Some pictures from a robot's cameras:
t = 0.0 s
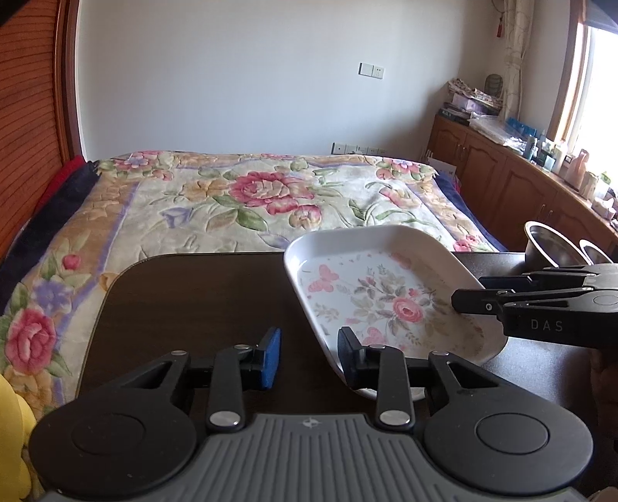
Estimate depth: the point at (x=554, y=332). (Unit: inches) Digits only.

4.4

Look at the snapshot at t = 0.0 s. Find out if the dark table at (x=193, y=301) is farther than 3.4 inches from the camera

Yes.

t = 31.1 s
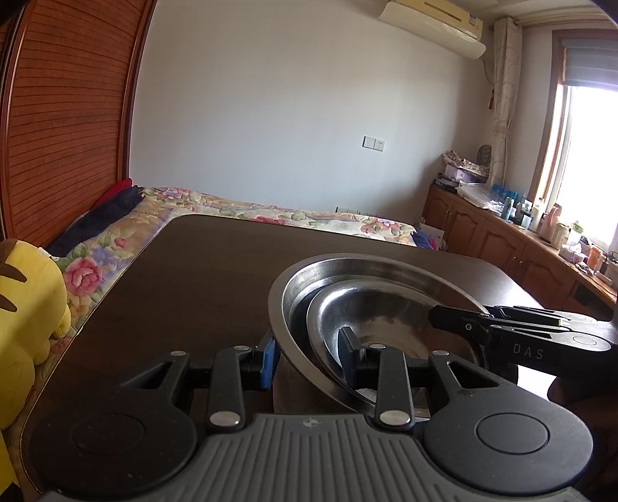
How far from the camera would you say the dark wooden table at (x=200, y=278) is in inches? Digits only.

12.4

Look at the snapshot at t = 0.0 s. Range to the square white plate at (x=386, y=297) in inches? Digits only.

8.2

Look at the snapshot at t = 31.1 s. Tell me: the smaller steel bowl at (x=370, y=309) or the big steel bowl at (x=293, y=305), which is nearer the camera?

big steel bowl

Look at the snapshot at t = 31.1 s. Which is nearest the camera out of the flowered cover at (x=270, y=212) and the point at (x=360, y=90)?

flowered cover at (x=270, y=212)

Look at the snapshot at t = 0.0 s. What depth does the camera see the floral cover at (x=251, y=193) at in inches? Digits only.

33.4

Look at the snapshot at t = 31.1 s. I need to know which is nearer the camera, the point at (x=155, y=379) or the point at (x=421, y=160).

point at (x=155, y=379)

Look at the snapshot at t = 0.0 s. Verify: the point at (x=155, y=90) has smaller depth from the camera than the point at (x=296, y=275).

No.

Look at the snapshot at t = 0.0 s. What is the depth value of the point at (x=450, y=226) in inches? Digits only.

35.6

